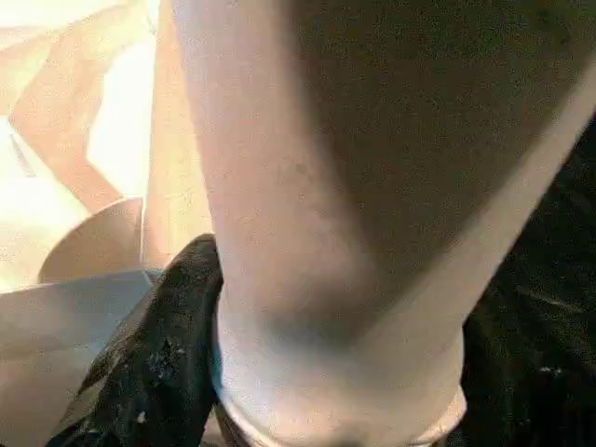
Q: At what distance from the camera does the spot at (265, 412) appear in cm?
A: 7.3cm
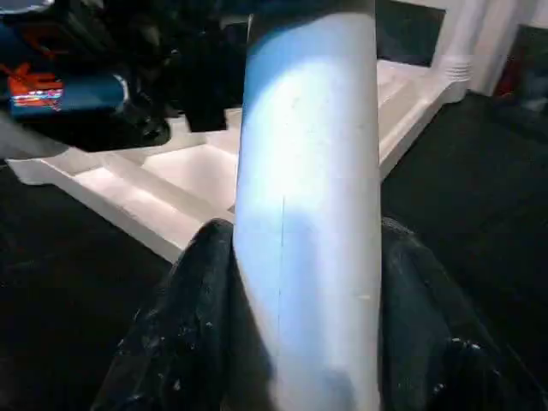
Q: At what distance from the camera does the leg at (308, 189) appear in cm?
A: 8.2cm
